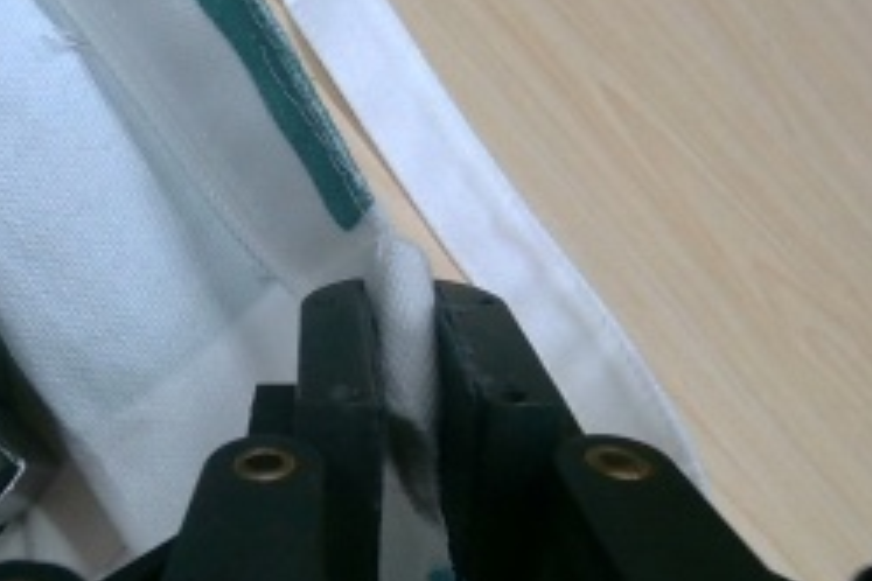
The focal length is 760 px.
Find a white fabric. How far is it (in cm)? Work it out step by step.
Position in the image: (499, 246)
Edges: (417, 207), (489, 157)
Span in the image = √((489 - 417)² + (207 - 157)²) = 88 px
True span ≈ 2.5 cm
Depth = focal length · true span / span in the image = 760 · 2.5 / 88 = 21.6 cm
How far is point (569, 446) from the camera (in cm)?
7.4
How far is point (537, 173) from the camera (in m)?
0.218
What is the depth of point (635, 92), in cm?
23.7
